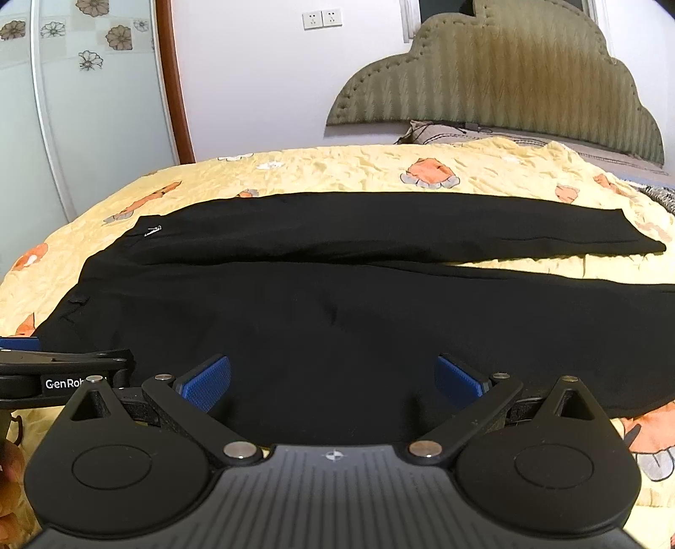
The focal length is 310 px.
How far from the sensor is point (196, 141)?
4.489ft

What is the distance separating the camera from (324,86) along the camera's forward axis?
3.946 feet

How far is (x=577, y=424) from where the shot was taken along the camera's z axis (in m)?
0.053

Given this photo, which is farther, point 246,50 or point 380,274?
point 246,50

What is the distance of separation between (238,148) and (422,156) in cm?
111.6

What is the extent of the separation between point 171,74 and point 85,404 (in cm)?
167.0

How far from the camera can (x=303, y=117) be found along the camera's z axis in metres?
1.287

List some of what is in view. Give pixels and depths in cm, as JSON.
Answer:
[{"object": "yellow bedspread", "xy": [337, 168], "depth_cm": 50.1}]

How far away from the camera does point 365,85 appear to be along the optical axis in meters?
1.156

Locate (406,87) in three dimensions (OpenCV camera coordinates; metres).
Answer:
(0.311, -0.838, 1.138)

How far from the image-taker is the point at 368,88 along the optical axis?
1162mm

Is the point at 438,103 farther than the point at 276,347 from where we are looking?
Yes

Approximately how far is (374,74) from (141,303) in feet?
4.310

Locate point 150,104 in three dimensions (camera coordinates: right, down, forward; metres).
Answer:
(-0.862, -0.837, 1.122)

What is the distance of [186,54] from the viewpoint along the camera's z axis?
1.105 meters

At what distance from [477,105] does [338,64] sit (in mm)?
640

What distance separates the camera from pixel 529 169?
1.574ft

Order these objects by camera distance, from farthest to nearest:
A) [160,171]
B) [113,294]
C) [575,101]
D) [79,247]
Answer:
[575,101], [160,171], [79,247], [113,294]
